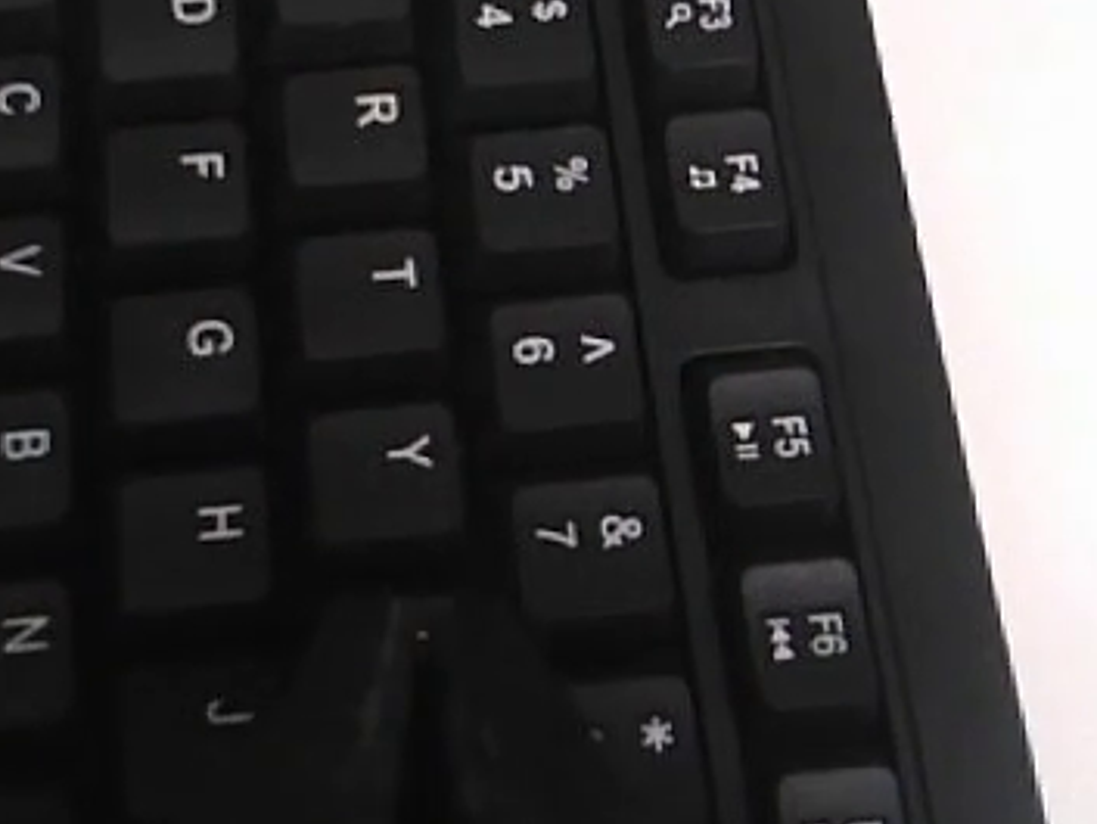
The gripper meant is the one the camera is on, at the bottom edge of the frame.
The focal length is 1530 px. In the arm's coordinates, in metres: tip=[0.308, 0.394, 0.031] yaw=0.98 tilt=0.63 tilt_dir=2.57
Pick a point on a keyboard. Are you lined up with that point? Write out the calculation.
Keyboard: pixel (206, 153)
Going straight down, the gripper lands at: (414, 789)
Offset right in the image ≈ -0.023 m
Offset up in the image ≈ 0.064 m
Image right, in the arm's axes = (cos(yaw), sin(yaw)) = (cos(0.98), sin(0.98)) = (0.557, 0.830)
Image up, in the arm's axes = (-sin(yaw), cos(yaw)) = (-0.830, 0.557)
Move = offset right × image right + offset up × image up = -0.023 × (0.557, 0.830) + 0.064 × (-0.830, 0.557) = (-0.066, 0.017) m
New position = tip + move = (0.308, 0.394) + (-0.066, 0.017) = (0.242, 0.411) m
Length of the move = √((-0.066)² + 0.017²) = 0.068 m
Lined up (within 0.02 m)? 0.068 ≥ 0.02, so no
